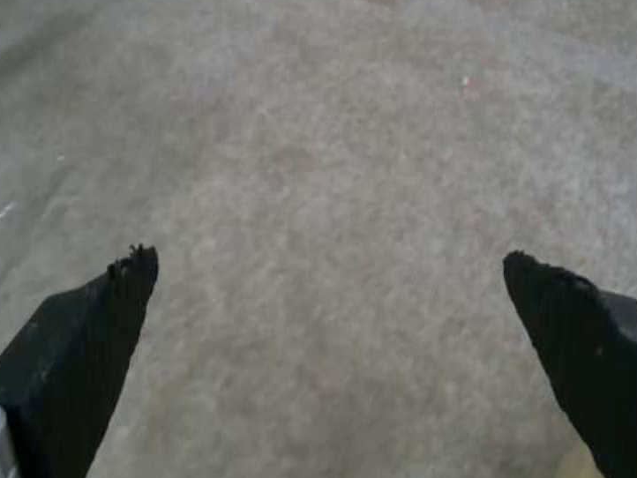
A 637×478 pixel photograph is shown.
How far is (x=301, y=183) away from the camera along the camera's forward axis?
34.3cm

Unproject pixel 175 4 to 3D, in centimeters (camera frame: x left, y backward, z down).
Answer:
(17.0, -50.6, -20.8)

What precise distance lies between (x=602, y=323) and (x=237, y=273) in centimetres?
23.6

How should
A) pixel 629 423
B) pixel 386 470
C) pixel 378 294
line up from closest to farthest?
pixel 629 423, pixel 386 470, pixel 378 294

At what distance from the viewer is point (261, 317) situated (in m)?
0.277

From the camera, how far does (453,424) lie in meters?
0.238

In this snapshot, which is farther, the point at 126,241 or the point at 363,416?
the point at 126,241

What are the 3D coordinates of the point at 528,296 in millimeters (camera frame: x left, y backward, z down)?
(-55, -115, 12)

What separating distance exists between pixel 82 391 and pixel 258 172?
27.7cm

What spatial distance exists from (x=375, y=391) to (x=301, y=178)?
15.0 cm

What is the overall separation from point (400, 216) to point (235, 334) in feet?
0.455

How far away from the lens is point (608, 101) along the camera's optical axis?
0.393m

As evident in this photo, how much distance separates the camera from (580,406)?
0.317ft

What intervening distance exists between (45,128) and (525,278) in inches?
16.52

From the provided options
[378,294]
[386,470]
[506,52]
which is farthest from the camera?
[506,52]

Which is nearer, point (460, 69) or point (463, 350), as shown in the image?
point (463, 350)

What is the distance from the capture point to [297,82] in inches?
16.47

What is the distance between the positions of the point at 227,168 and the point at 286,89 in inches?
3.79

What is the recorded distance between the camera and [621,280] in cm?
28.9

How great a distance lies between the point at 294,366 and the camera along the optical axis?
0.258 meters

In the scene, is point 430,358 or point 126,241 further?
point 126,241

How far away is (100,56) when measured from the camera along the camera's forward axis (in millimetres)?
452

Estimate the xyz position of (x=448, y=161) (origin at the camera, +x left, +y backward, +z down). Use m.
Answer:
(-0.105, -0.354, -0.046)
